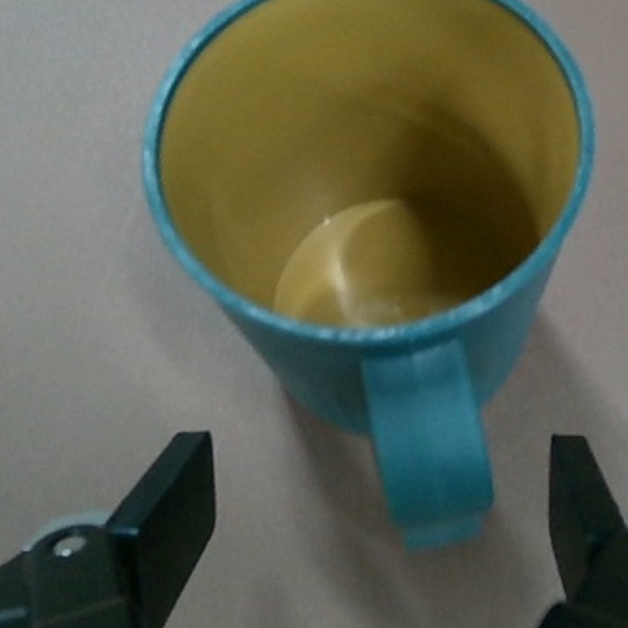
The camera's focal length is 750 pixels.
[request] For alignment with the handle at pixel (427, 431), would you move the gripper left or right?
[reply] right
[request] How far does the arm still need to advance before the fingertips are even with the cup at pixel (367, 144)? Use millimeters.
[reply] roughly 57mm
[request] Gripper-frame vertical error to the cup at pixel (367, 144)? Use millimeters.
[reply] 76mm up
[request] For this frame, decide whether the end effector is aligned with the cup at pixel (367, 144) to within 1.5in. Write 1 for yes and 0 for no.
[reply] 0
